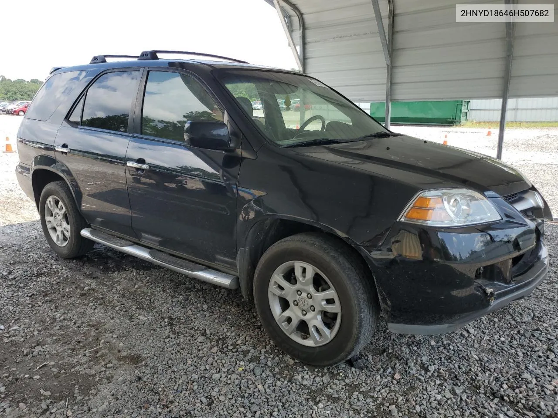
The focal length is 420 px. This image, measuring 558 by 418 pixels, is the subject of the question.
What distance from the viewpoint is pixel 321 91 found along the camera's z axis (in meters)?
3.87

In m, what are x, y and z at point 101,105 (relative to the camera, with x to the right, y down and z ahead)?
(-1.59, -0.93, 3.76)

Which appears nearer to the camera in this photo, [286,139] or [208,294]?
[286,139]

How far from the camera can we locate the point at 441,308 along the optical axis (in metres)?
2.22

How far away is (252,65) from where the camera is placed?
374cm

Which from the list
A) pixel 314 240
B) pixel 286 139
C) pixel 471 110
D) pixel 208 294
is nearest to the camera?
pixel 314 240

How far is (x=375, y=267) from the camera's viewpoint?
227 centimetres

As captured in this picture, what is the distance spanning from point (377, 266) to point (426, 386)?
808 millimetres

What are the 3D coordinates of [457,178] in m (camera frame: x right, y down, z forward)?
(1.04, -0.18, 2.46)

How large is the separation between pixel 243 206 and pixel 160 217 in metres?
0.85

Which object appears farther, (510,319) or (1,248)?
(1,248)

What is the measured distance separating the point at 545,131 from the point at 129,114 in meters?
22.0

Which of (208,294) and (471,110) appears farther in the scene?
(471,110)

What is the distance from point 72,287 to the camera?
378cm

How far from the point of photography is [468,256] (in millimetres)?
2166

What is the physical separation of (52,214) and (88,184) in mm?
933

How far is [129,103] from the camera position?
3.51 m

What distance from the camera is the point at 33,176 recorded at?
4.45 m

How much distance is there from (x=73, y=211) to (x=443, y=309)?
3.46m

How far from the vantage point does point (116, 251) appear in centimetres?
478

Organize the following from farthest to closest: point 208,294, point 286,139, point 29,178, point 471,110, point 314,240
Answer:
1. point 471,110
2. point 29,178
3. point 208,294
4. point 286,139
5. point 314,240

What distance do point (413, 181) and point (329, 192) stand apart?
464mm

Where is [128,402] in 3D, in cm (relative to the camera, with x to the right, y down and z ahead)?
(-82, 106, 230)
